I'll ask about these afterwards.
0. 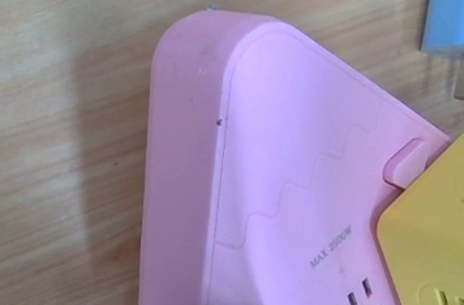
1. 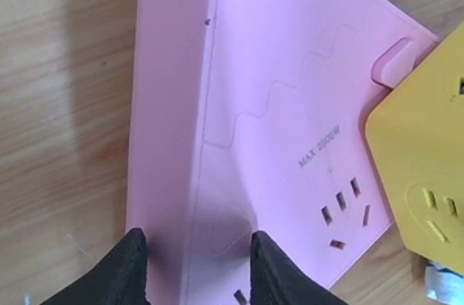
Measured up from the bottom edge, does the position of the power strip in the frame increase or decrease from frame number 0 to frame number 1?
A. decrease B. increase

B.

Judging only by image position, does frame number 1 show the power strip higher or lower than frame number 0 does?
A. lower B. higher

B.

